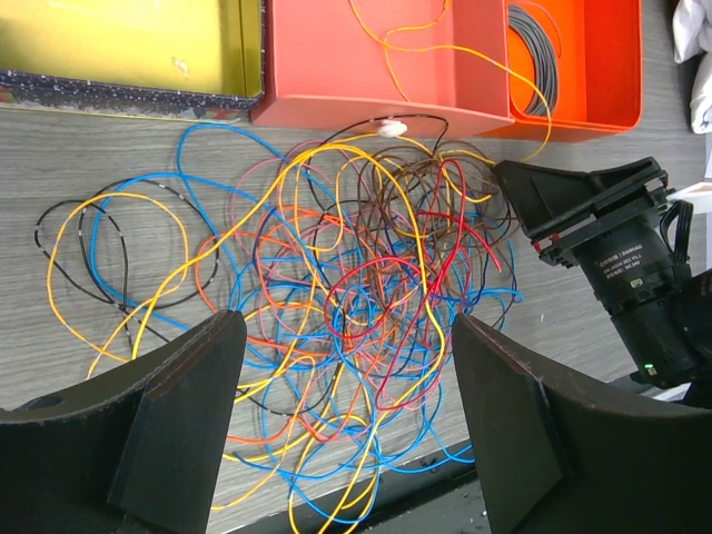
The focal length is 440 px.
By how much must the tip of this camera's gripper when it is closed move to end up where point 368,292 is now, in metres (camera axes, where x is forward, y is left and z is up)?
(0.189, -0.012, 0.001)

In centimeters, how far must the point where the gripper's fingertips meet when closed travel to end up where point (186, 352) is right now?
5.9

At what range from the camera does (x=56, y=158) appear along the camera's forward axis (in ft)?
0.794

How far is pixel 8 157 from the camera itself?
232 mm

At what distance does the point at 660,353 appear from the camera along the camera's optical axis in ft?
0.958

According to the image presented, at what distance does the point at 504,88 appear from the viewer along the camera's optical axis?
32.9 cm

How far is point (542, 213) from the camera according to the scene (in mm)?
348

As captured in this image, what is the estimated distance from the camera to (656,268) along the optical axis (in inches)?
11.72

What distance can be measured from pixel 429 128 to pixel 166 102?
18.6 centimetres

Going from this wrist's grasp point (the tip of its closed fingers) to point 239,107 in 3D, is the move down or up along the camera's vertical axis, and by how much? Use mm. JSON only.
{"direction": "up", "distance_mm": 110}

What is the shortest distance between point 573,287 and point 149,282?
41.3 cm

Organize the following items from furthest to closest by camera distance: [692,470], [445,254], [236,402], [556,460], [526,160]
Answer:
[526,160]
[445,254]
[236,402]
[556,460]
[692,470]

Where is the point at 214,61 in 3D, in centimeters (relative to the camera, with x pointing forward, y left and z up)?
(27.7, 9.1, 13.2)

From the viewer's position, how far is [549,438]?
0.250 feet

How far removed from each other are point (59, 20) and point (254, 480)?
1.005ft

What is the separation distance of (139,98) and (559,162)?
0.393 metres

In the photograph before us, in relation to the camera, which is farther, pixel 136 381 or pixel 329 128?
pixel 329 128

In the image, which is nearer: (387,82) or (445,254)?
(387,82)

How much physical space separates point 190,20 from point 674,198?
351 mm

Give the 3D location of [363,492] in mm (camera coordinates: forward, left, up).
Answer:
(351, -5, -180)

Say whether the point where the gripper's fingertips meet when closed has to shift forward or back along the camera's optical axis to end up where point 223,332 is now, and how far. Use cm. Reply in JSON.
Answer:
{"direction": "back", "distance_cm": 2.6}

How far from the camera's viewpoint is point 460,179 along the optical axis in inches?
15.10

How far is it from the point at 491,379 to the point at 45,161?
0.853 feet

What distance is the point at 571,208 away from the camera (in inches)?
12.74

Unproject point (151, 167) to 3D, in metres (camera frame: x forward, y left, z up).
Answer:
(0.266, 0.126, 0.062)

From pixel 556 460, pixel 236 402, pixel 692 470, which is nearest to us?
pixel 692 470

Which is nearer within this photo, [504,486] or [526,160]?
[504,486]
